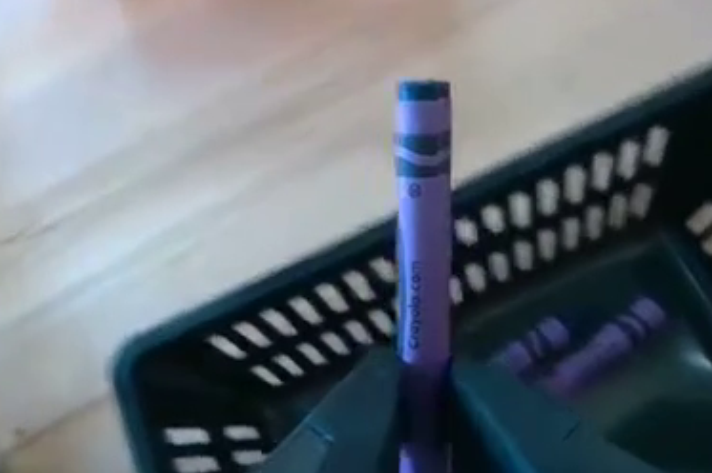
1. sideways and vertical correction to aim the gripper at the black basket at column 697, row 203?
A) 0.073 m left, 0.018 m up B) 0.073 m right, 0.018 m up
B
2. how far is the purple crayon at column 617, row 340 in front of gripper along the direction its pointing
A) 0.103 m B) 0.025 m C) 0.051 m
C
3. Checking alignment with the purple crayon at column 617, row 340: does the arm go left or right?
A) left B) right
B
